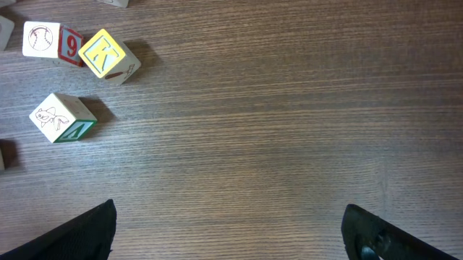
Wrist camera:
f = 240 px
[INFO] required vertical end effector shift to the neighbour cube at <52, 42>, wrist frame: up: 5.7 cm
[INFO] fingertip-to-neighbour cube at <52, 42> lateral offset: left: 14.6 cm
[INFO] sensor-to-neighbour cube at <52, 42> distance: 19.0 cm
